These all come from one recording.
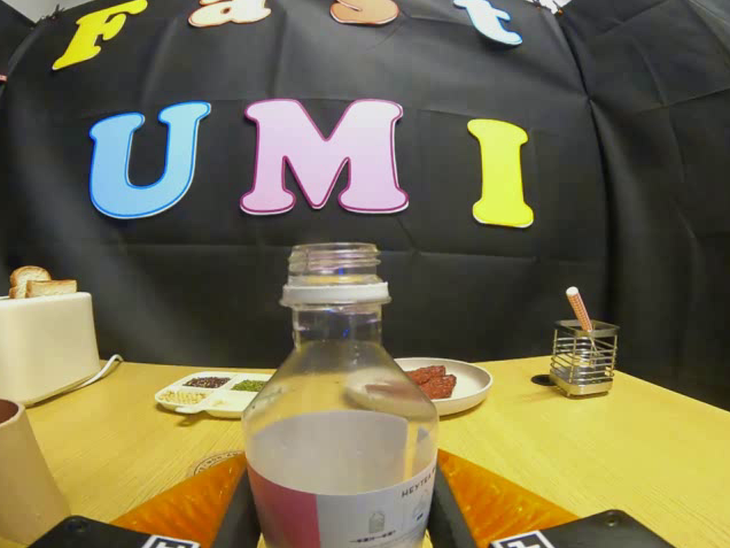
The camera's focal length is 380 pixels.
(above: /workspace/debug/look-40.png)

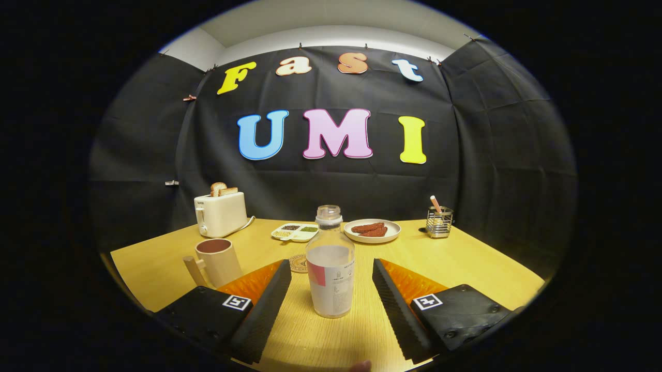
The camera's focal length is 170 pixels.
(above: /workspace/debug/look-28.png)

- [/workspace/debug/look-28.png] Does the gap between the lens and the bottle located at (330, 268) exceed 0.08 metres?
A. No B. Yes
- B
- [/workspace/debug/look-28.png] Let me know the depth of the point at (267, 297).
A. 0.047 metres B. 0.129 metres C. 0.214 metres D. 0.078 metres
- D
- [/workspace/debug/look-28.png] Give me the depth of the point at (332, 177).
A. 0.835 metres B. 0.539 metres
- A
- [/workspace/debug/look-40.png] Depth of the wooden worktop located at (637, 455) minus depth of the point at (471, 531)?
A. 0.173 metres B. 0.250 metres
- A
